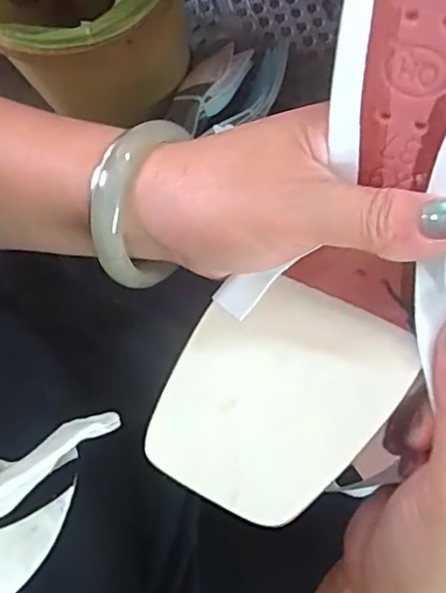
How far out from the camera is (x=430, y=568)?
7.73 inches

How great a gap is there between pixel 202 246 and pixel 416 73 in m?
0.093

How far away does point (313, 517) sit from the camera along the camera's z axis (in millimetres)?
342

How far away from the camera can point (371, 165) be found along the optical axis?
190mm

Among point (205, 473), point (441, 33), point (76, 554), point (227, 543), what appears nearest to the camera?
point (441, 33)

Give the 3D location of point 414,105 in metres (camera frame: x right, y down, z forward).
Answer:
(0.059, -0.059, 0.172)

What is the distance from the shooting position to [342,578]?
0.234 metres

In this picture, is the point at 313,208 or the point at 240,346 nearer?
the point at 313,208

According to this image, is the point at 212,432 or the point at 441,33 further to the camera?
the point at 212,432

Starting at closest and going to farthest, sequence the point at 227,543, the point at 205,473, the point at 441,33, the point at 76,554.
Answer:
the point at 441,33, the point at 205,473, the point at 76,554, the point at 227,543

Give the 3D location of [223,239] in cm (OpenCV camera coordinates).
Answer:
(0.1, -2.0, 19.9)

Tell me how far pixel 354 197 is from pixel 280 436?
95 mm

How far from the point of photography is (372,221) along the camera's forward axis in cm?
18.1

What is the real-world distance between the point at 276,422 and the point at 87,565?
12.0 centimetres

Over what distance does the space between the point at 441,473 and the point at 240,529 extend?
0.192 meters

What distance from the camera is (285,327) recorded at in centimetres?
23.4

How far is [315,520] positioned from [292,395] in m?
0.147

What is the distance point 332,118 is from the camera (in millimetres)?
186

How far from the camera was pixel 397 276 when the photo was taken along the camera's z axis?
21.5 cm

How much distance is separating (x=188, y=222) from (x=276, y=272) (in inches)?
1.93

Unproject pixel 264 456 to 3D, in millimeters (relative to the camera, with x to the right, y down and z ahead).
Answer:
(16, 59, 224)

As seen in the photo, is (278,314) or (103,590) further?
(103,590)

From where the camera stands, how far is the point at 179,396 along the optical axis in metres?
0.239
